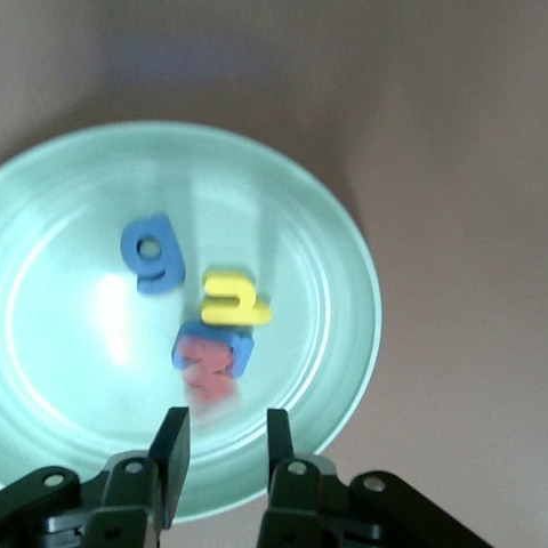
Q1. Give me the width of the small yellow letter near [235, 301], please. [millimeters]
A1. Close to 28mm.

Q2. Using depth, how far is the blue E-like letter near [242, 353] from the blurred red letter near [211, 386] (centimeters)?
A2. About 2.8cm.

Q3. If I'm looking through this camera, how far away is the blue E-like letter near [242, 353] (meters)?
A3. The depth is 0.217m.

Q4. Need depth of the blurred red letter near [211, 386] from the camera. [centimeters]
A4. Roughly 22.9cm from the viewpoint.

